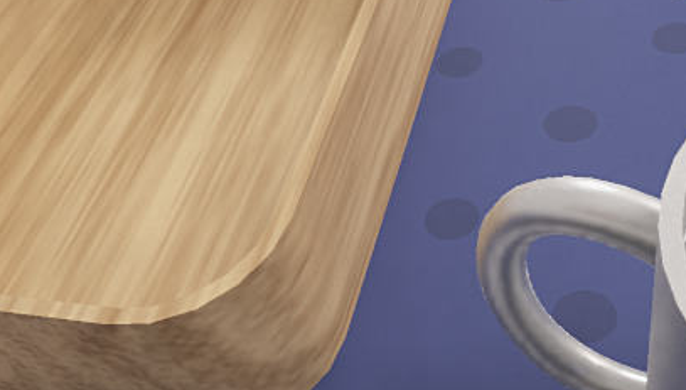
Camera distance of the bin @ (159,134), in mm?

303

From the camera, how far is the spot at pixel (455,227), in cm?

24.4

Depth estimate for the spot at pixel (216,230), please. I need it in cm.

26.3

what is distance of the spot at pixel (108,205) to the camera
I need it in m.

0.284

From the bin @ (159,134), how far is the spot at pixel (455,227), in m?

0.121

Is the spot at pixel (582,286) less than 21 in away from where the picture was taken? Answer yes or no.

Yes

